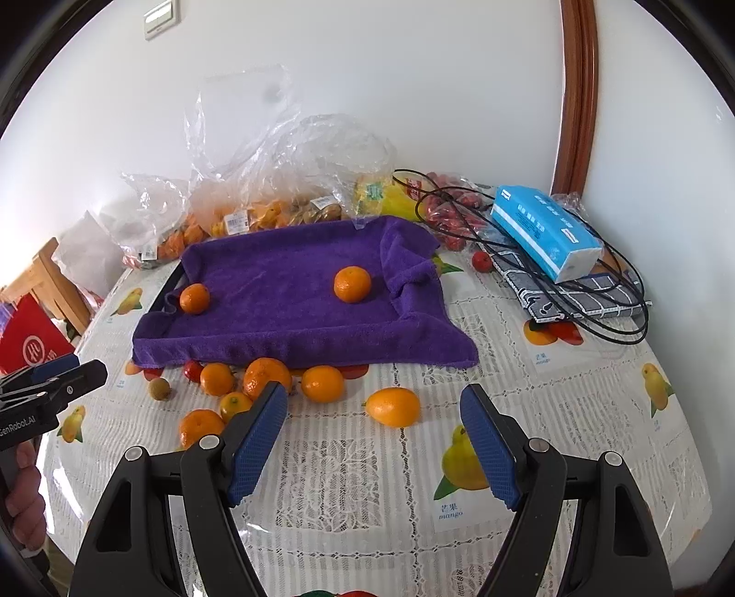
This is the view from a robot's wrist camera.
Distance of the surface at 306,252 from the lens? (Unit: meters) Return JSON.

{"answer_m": 0.391}

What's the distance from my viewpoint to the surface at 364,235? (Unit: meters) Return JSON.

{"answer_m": 0.387}

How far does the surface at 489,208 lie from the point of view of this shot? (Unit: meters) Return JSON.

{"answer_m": 0.416}

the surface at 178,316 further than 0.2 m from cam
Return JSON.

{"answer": true}

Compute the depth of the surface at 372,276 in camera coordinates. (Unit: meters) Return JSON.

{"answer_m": 0.342}

